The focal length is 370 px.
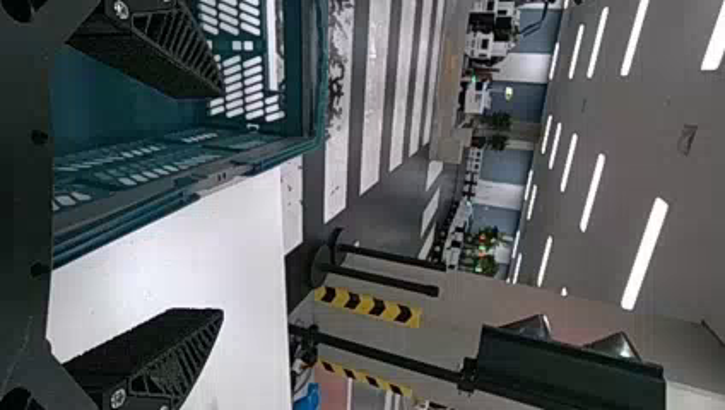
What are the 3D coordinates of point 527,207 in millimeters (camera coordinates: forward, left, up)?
(12732, -5670, -148)

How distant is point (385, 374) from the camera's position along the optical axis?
273.1cm

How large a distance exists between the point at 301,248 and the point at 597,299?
4.233 m

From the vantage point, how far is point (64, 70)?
0.954 ft

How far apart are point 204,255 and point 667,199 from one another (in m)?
4.214

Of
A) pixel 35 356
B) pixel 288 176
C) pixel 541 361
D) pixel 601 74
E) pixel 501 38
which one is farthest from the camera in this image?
pixel 501 38

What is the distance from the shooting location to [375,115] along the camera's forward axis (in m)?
3.417

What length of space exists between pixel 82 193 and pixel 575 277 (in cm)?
676.8

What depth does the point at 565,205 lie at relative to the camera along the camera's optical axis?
750.4 centimetres

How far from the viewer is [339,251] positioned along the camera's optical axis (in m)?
3.067

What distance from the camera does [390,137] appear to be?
4.047 metres

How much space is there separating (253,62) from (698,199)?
12.349 feet

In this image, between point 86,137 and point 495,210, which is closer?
point 86,137

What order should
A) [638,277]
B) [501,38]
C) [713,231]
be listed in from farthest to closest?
1. [501,38]
2. [638,277]
3. [713,231]

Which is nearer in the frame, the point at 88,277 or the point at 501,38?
the point at 88,277

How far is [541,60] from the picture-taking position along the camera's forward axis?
1267.4cm

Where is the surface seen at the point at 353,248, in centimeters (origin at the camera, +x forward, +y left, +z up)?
(302.9, 7.8, -37.0)

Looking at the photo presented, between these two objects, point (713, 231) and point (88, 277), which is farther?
point (713, 231)

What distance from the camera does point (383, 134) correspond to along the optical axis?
3.789 meters

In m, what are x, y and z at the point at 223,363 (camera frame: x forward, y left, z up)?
(0.568, 0.215, -0.247)

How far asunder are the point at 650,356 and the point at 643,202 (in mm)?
2262

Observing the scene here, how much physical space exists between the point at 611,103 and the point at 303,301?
18.559 ft

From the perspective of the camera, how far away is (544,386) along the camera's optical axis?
158.8 cm
